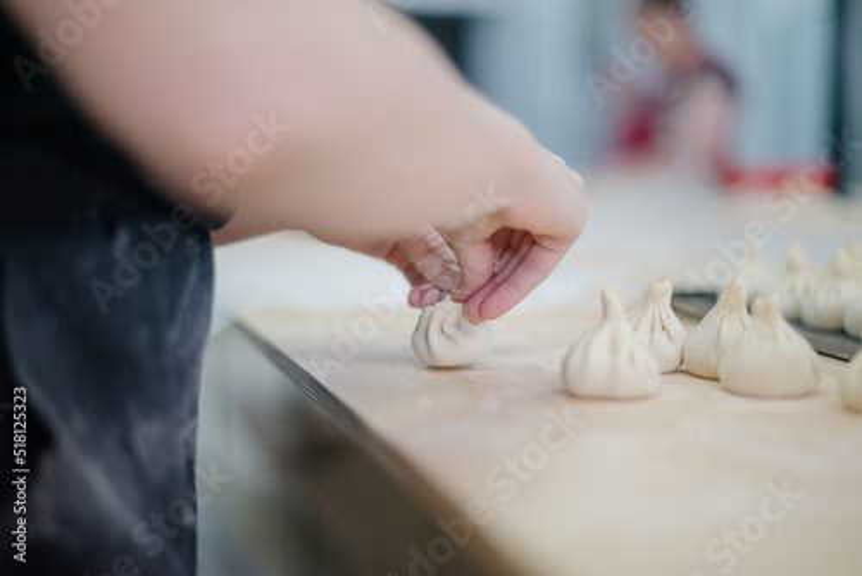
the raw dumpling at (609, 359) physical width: 5.0cm
